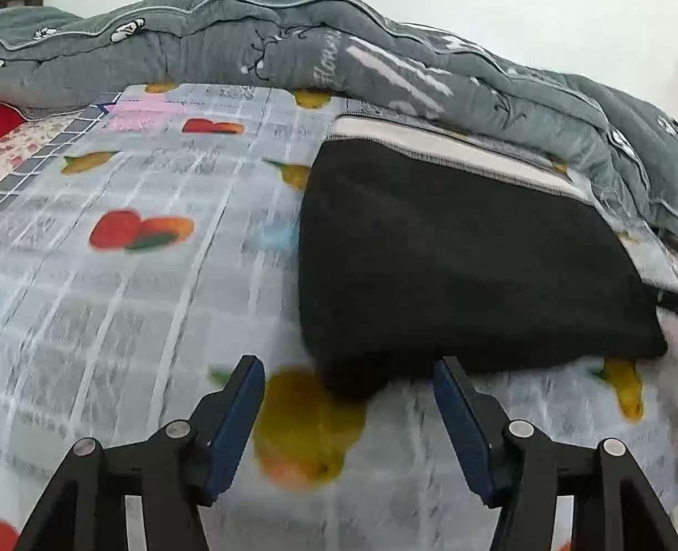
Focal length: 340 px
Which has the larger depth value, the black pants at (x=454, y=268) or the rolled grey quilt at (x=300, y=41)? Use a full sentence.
For the black pants at (x=454, y=268) versus the rolled grey quilt at (x=300, y=41), the deeper object is the rolled grey quilt.

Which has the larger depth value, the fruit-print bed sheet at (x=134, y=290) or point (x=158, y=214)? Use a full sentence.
For the fruit-print bed sheet at (x=134, y=290) versus point (x=158, y=214), the deeper object is point (x=158, y=214).

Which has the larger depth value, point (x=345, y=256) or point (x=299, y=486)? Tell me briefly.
For point (x=345, y=256) versus point (x=299, y=486), the deeper object is point (x=345, y=256).

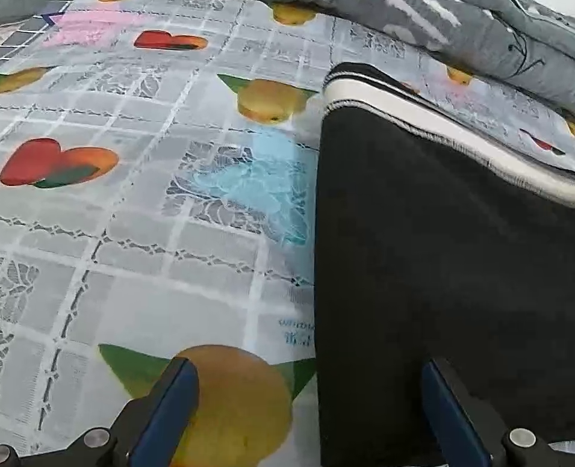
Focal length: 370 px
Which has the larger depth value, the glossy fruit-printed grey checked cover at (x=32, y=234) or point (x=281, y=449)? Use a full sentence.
For the glossy fruit-printed grey checked cover at (x=32, y=234) versus point (x=281, y=449), the deeper object is the glossy fruit-printed grey checked cover at (x=32, y=234).

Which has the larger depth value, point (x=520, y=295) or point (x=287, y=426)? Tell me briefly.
For point (x=520, y=295) versus point (x=287, y=426), the deeper object is point (x=520, y=295).

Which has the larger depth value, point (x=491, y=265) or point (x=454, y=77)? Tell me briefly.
For point (x=491, y=265) versus point (x=454, y=77), the deeper object is point (x=454, y=77).

